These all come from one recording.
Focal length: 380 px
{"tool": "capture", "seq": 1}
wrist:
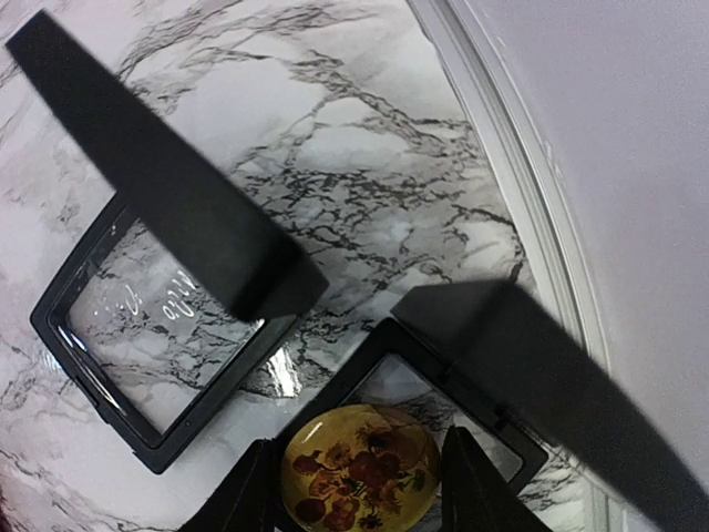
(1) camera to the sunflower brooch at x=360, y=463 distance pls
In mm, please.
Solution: roughly 90 mm
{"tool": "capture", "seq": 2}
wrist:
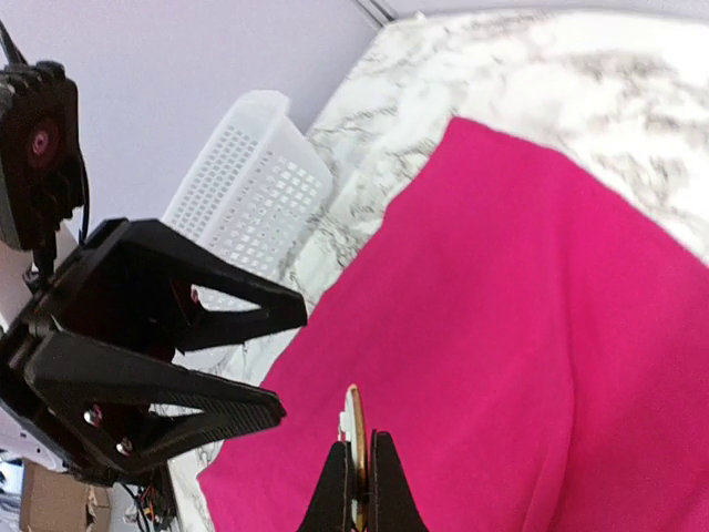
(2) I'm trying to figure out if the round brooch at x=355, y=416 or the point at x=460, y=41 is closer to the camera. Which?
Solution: the round brooch at x=355, y=416
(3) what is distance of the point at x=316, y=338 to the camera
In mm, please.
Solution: roughly 330 mm
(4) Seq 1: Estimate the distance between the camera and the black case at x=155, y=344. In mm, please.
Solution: roughly 107 mm
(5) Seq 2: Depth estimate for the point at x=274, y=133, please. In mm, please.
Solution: roughly 323 mm
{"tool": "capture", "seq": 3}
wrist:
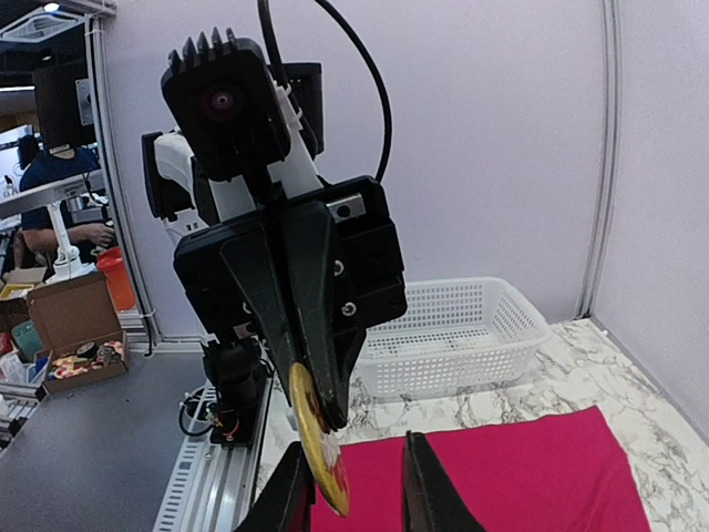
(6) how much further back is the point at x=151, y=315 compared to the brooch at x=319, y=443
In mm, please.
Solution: roughly 680 mm
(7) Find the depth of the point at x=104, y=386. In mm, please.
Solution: roughly 641 mm
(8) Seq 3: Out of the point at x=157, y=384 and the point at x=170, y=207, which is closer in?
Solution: the point at x=170, y=207
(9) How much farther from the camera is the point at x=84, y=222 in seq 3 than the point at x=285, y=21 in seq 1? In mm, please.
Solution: 692 mm
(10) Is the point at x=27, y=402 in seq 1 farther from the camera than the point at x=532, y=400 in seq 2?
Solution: no
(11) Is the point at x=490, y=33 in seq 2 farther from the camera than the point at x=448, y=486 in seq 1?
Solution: yes
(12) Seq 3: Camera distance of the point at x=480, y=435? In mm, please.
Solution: roughly 507 mm
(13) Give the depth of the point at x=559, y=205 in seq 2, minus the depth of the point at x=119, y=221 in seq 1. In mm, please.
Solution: 109 mm
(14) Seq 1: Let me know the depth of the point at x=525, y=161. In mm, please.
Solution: roughly 124 mm
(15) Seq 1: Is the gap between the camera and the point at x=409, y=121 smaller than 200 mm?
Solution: yes
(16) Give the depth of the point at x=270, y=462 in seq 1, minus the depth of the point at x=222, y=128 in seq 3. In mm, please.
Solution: -30 mm
